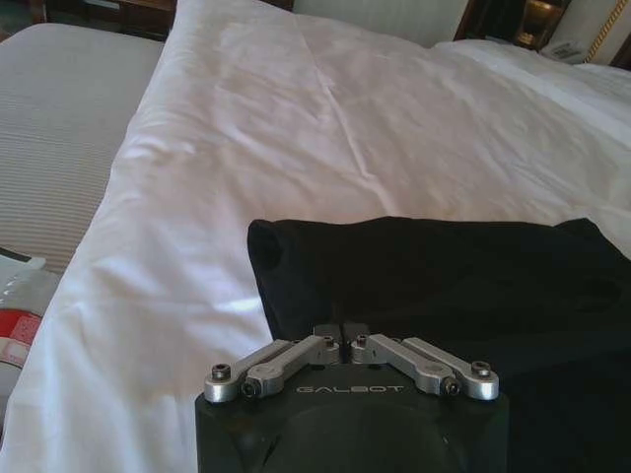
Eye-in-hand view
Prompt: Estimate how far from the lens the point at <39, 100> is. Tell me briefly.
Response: The depth at the point at <39, 100> is 84.7 cm.

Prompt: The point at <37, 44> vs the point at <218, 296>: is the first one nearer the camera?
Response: Nope

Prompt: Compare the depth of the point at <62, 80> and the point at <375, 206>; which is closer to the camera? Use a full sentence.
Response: Between the point at <62, 80> and the point at <375, 206>, the one closer to the camera is the point at <375, 206>.

